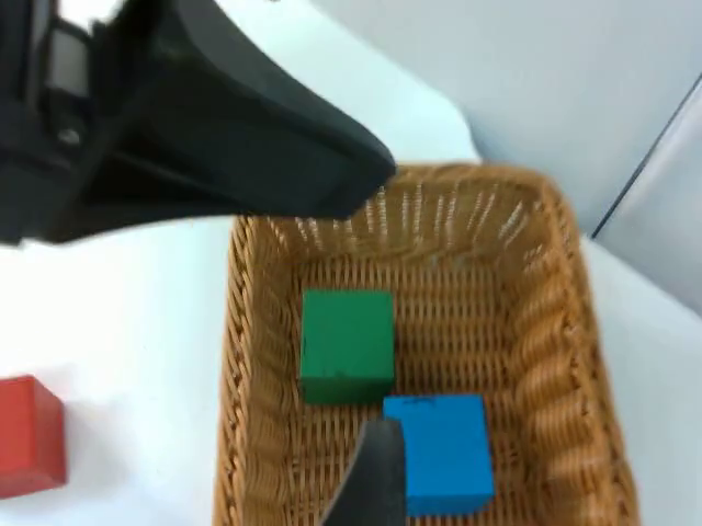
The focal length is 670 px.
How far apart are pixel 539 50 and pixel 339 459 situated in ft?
0.910

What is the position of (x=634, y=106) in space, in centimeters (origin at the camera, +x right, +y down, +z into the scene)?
(16.8, -10.4, 39.9)

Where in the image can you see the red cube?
[27, 434]

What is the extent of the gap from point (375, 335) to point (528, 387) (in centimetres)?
10.0

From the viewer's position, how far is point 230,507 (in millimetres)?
311

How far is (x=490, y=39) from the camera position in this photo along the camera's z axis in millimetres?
441

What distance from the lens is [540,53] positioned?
1.380ft

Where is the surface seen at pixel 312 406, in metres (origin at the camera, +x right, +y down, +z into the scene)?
(-0.022, 0.072, 0.387)

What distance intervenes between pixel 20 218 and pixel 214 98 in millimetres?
38

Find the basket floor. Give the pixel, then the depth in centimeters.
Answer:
[482,328], 41.3 centimeters

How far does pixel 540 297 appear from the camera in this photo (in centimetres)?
39.2

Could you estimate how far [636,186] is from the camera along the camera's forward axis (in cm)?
43.8

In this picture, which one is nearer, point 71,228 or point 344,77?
point 71,228

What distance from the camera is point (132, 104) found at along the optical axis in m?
0.102

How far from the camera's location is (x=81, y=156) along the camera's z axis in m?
0.100

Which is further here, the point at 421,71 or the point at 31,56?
the point at 421,71

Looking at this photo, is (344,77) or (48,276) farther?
(344,77)

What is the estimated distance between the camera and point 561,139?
457 mm

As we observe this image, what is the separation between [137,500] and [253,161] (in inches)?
11.69
